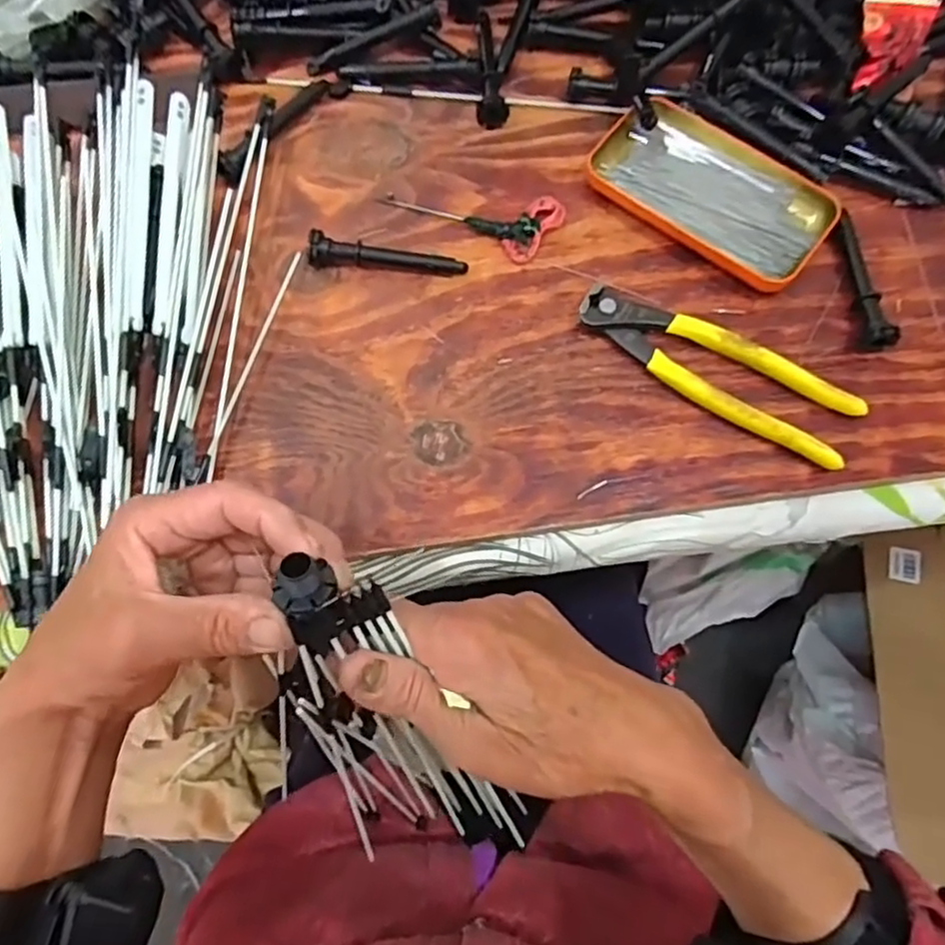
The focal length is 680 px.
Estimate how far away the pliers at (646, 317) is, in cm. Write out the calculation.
Edge pixels: (595, 286), (856, 417)
Physical span across the line of sight: about 16.5 cm
Apparent span = sqrt((856 - 595)^2 + (417 - 286)^2) = 292 px
Distance = focal length * physical span / apparent span = 680 * 16.5 / 292 = 38.4 cm
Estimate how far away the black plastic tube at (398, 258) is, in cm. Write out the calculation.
Edge pixels: (308, 239), (466, 273)
Physical span across the line of sight: about 9.7 cm
Apparent span = sqrt((466 - 308)^2 + (273 - 239)^2) = 162 px
Distance = focal length * physical span / apparent span = 680 * 9.7 / 162 = 40.7 cm
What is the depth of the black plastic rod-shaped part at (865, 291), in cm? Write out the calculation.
Edge pixels: (844, 210), (872, 352)
Physical span across the line of sight: about 8.5 cm
Apparent span = sqrt((872 - 844)^2 + (352 - 210)^2) = 145 px
Distance = focal length * physical span / apparent span = 680 * 8.5 / 145 = 39.9 cm
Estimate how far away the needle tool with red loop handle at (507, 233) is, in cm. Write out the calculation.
Edge pixels: (383, 203), (563, 206)
Physical span across the line of sight: about 11.3 cm
Apparent span = sqrt((563 - 383)^2 + (206 - 203)^2) = 180 px
Distance = focal length * physical span / apparent span = 680 * 11.3 / 180 = 42.7 cm
